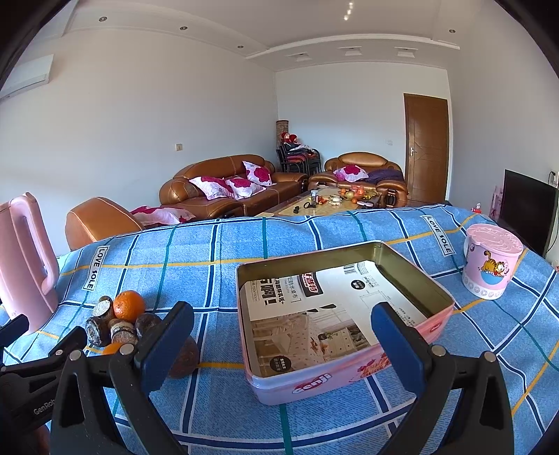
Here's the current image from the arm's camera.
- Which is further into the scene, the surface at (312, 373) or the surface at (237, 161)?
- The surface at (237, 161) sits farther back.
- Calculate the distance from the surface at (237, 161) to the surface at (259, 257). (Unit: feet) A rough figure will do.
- Best guess: 10 feet.
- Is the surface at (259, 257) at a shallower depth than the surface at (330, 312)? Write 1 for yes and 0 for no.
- 0
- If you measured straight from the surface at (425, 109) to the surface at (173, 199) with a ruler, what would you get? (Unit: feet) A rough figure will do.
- Straight line: 14 feet.
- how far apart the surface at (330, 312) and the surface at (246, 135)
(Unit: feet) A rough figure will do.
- It comes to 12 feet.
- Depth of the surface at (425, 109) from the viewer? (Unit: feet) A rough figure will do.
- Estimated at 9 feet.
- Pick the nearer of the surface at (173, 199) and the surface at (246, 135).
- Closer: the surface at (173, 199)
